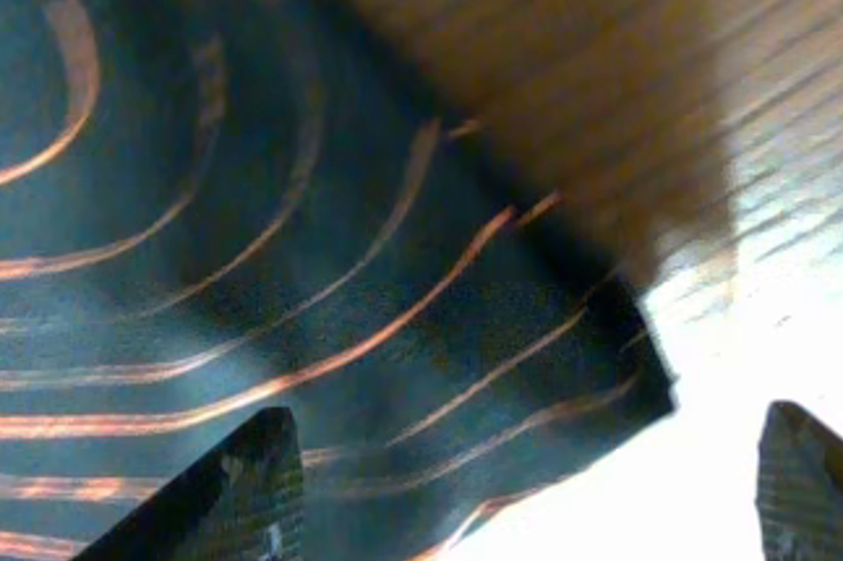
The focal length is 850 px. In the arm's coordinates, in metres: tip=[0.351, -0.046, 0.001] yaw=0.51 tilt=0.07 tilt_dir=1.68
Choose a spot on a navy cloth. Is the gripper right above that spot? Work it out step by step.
Navy cloth: at (105, 217)
Where the gripper would land: (520, 393)
Offset right in the picture ≈ -0.049 m
Offset up in the picture ≈ 0.025 m
Picture right, in the arm's axes = (cos(yaw), sin(yaw)) = (cos(0.51), sin(0.51)) = (0.873, 0.488)
Picture up, in the arm's axes = (-sin(yaw), cos(yaw)) = (-0.488, 0.873)
Move = offset right × picture right + offset up × picture up = -0.049 × (0.873, 0.488) + 0.025 × (-0.488, 0.873) = (-0.055, -0.002) m
Target = tip + move = (0.351, -0.046) + (-0.055, -0.002) = (0.296, -0.048) m
Distance to move = √((-0.055)² + (-0.002)²) = 0.055 m
Lined up (within 0.02 m)? 0.055 ≥ 0.02, so no
